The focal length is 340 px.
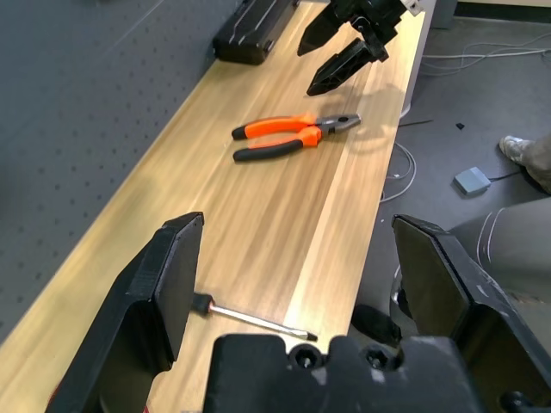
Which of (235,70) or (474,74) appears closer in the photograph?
(235,70)

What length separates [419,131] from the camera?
120.6 cm

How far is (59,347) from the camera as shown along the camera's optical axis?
29.9 centimetres

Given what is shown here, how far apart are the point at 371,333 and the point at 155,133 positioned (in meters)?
0.63

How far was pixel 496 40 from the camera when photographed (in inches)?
56.88

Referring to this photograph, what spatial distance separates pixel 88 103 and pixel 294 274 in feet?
0.85

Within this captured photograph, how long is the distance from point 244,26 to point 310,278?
40.8cm

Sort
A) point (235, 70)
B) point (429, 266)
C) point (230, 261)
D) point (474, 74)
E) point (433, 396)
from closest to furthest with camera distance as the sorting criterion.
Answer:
1. point (433, 396)
2. point (429, 266)
3. point (230, 261)
4. point (235, 70)
5. point (474, 74)

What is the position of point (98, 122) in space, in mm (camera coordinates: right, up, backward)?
(-182, 87, -349)

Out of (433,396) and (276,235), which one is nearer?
(433,396)

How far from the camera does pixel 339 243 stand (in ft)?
1.08

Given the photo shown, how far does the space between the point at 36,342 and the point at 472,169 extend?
114.3 centimetres

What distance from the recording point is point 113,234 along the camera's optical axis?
36.0 centimetres

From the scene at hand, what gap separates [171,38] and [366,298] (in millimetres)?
733

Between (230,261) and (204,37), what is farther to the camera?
(204,37)

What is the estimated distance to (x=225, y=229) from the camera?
35.1 cm

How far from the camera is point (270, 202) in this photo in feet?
1.20

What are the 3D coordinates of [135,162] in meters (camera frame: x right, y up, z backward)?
(-0.168, 0.054, -0.411)

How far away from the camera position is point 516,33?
1.46m

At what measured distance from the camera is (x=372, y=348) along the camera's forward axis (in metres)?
0.06

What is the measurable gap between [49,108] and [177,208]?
0.15 m

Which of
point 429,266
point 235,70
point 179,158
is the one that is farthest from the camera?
point 235,70

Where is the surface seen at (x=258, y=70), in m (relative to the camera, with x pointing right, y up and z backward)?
(-0.023, 0.201, -0.501)
